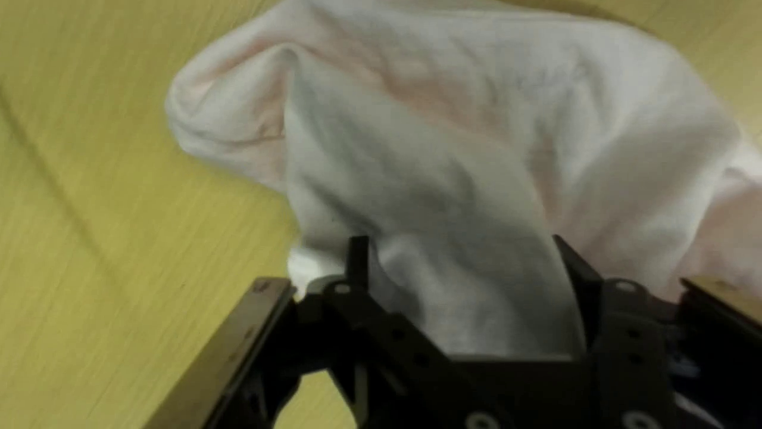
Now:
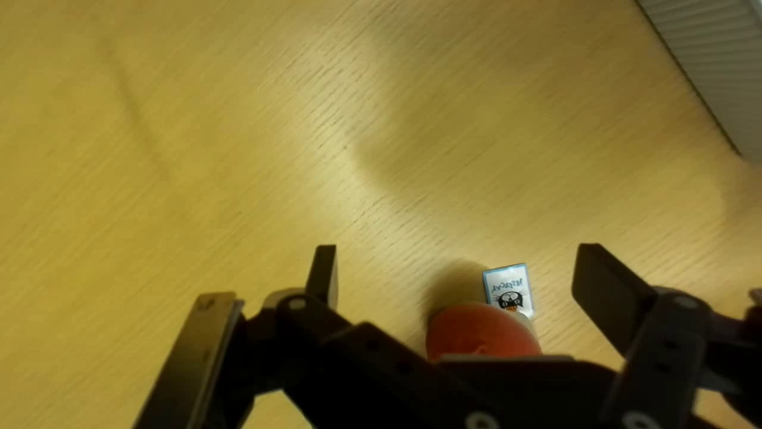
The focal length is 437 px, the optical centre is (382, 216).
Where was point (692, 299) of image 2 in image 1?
on the gripper
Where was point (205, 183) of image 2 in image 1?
[123, 258]
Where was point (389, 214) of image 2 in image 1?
hidden
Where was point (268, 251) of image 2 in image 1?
hidden
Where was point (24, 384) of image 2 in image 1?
out of view
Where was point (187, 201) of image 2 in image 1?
[110, 286]
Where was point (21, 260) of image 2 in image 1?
out of view
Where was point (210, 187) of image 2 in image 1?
[132, 263]
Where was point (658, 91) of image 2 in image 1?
out of view
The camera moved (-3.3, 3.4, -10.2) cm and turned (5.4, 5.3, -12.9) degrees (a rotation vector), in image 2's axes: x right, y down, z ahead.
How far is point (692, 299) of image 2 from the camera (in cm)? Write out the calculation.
Same point in image 1: it moves with the camera, so can't triangulate
Depth: about 11.7 cm
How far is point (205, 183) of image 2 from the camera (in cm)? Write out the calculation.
Same point in image 1: (123, 258)
Lens distortion: small
With the camera's turn undone = (123, 258) rotated by (-5.4, -5.3, 12.9) degrees = (55, 235)
Parallax in x = 55 - 205 = -150 px
Pixels from centre = 55 - 382 = -327 px
Depth = (focal length * move right - pixels from centre * move ahead) / parallax = (437 * (-3.3) - (-327) * (-10.2)) / (-150) = (-1442.1 - 3335.4) / (-150) = -4777.5 / (-150) = 31.9 cm
